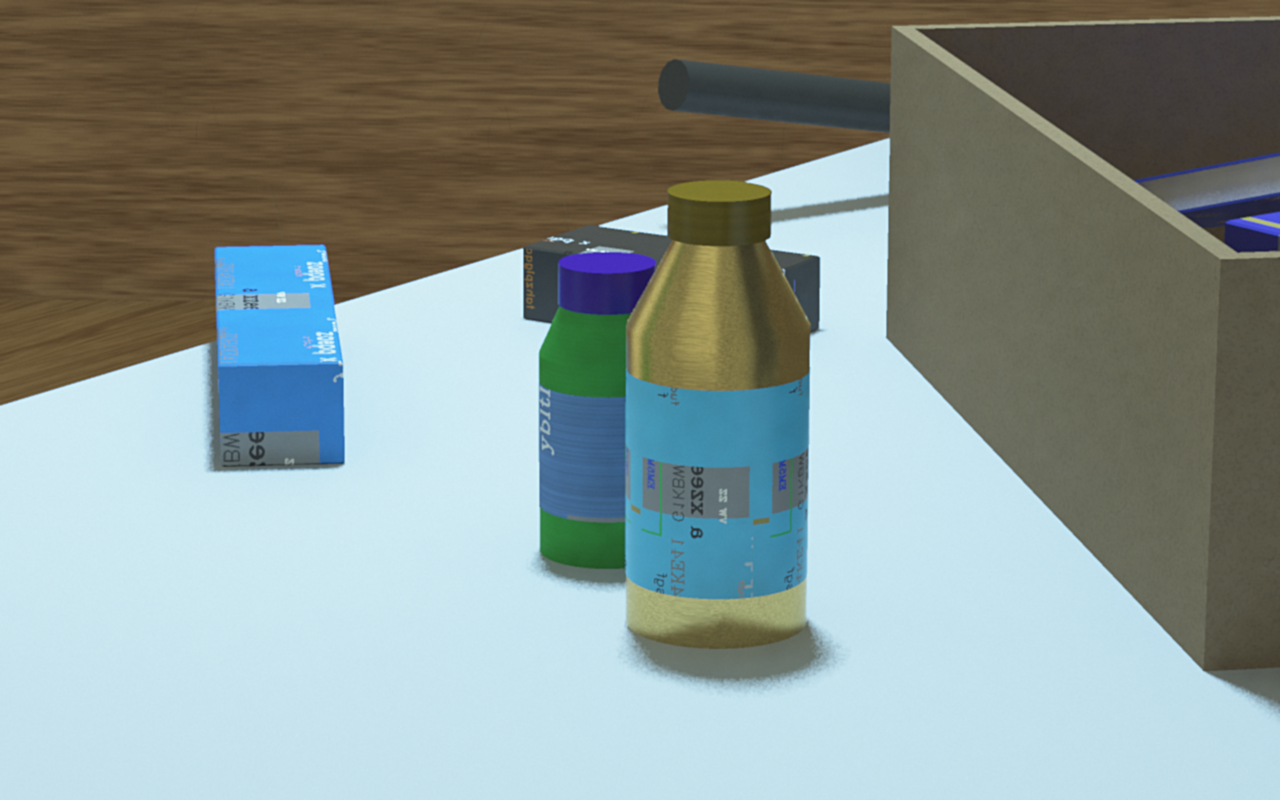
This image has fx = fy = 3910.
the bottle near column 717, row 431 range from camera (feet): 4
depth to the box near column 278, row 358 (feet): 4
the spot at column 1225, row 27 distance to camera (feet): 5
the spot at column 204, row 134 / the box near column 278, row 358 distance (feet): 12
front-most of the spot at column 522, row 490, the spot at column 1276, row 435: spot at column 1276, row 435
